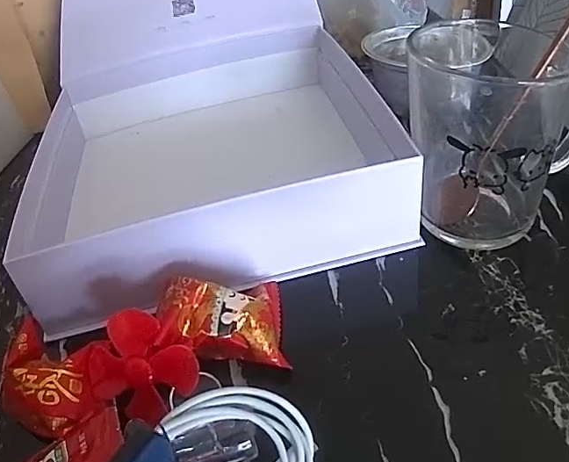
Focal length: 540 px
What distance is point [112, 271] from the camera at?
26.8 centimetres
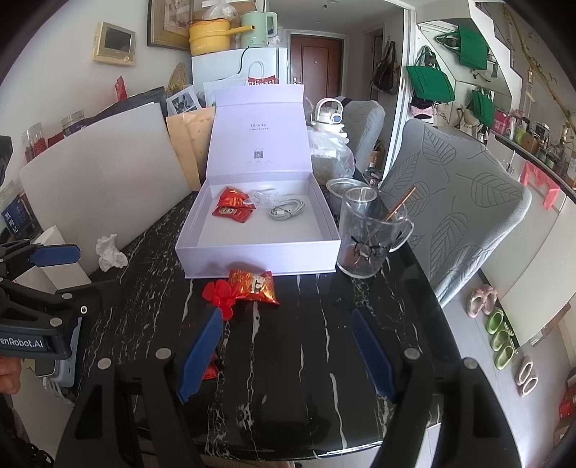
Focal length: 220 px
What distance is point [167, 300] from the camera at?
27.8 centimetres
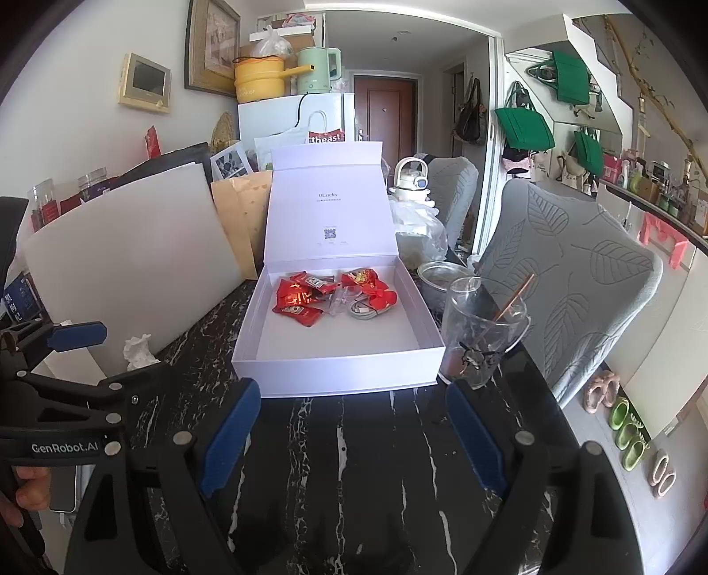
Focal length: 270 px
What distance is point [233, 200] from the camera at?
41.0 centimetres
